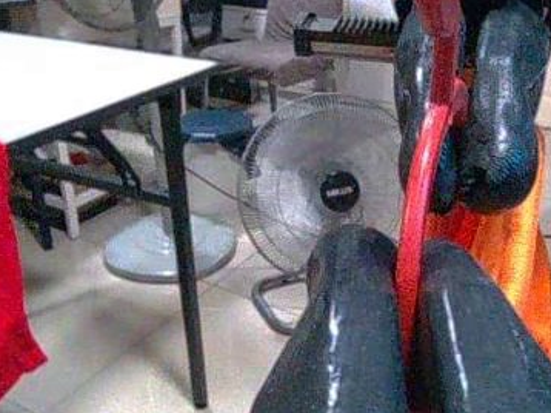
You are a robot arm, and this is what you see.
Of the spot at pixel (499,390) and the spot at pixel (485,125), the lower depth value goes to the spot at pixel (499,390).
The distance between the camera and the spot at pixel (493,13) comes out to 15.4 centimeters.
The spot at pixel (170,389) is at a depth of 131.5 centimeters.
